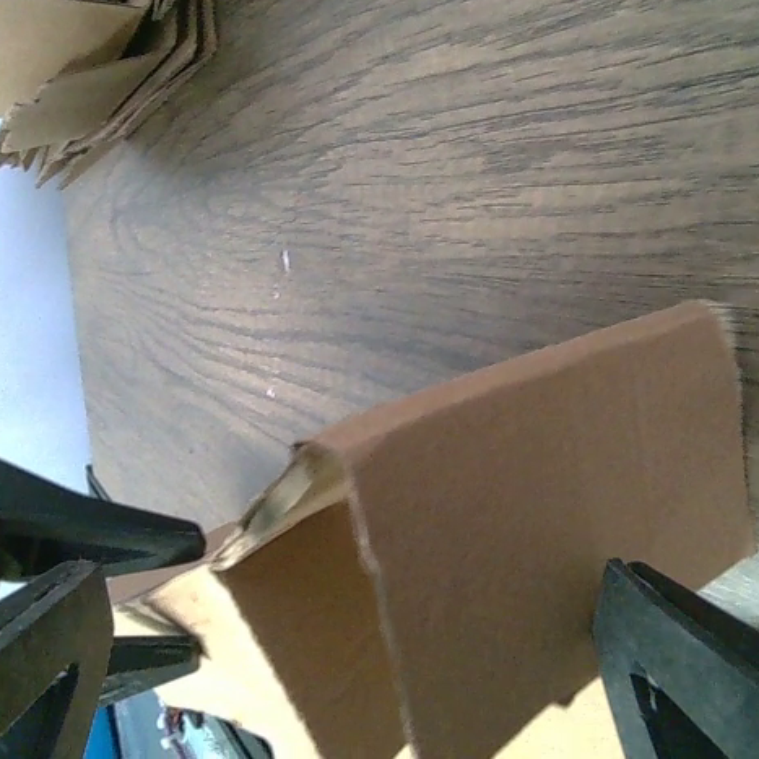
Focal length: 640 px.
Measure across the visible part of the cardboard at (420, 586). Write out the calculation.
True span ≈ 13.1 cm
Opposite edges: (203, 665), (743, 469)
Span in pixels = sqrt((743 - 203)^2 + (665 - 469)^2) = 574 px
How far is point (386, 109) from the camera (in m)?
0.195
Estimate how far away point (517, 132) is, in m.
0.154
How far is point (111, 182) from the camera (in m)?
0.487
